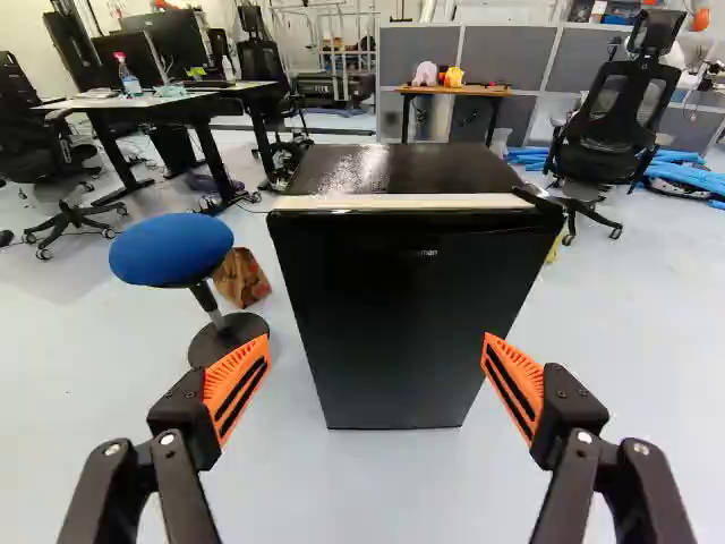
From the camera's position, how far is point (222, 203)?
82.82 inches

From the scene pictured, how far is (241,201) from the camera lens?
2.295m

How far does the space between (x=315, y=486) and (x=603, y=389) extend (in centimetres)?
109.0

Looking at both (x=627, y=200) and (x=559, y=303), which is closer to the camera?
(x=559, y=303)

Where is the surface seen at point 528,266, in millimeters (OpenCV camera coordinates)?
(266, -26, 464)

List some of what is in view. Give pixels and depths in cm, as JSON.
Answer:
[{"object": "pale strip", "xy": [401, 202], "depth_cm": 43.8}]

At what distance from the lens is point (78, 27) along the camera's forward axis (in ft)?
7.772

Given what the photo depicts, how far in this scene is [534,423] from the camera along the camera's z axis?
121mm

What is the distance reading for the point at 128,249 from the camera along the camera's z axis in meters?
0.662

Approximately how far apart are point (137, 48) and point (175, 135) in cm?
137.6

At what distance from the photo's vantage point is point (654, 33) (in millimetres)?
1131

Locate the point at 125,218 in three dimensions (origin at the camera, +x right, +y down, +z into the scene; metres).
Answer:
(-1.996, -0.516, 2.145)

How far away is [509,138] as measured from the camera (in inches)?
115.81

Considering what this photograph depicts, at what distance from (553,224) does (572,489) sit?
419mm

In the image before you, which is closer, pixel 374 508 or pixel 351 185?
pixel 351 185

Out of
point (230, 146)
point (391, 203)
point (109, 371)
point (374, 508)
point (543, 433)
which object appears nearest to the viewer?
point (543, 433)

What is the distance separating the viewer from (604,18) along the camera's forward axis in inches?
199.49

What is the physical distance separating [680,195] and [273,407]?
11.803ft
